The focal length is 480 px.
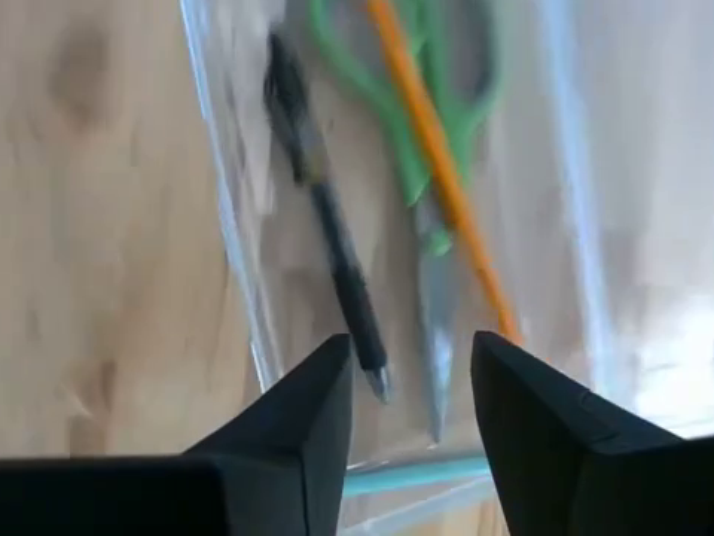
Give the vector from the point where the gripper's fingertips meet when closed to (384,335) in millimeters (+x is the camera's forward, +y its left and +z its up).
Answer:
(83, 1, -7)

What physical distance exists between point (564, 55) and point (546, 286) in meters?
0.103

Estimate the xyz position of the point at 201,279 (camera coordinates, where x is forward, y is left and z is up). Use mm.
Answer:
(175, 56, -4)

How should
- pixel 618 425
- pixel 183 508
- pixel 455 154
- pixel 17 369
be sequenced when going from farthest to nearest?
pixel 455 154 > pixel 17 369 > pixel 618 425 > pixel 183 508

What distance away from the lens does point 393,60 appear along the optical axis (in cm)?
17.9

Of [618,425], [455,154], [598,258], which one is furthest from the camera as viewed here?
[598,258]

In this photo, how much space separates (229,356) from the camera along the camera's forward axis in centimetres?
17.8

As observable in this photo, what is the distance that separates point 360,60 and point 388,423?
5.56 inches

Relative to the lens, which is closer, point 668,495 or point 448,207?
point 668,495

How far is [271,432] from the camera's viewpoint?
6.3 centimetres

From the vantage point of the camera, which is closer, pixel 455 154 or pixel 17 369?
pixel 17 369

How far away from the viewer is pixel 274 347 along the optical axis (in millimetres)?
182

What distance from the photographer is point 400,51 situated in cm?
17.8

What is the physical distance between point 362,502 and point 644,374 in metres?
0.148

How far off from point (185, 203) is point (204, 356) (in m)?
0.056

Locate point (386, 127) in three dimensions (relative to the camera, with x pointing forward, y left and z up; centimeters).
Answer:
(18.5, -1.1, 5.4)

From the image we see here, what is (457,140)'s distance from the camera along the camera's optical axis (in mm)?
190

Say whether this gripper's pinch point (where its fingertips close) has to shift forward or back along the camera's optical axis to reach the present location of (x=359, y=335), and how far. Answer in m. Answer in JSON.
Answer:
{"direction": "forward", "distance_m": 0.073}

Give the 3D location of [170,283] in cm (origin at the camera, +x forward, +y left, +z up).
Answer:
(17.2, 6.6, -0.6)

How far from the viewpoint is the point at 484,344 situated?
95 millimetres

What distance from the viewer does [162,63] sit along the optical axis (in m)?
0.169

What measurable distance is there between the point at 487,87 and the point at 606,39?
72 mm

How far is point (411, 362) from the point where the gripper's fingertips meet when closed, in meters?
0.090

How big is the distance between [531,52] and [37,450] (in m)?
0.244

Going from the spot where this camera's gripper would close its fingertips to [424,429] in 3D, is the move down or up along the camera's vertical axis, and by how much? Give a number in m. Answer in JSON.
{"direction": "down", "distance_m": 0.047}

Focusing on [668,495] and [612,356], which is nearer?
[668,495]

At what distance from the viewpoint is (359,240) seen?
188 millimetres
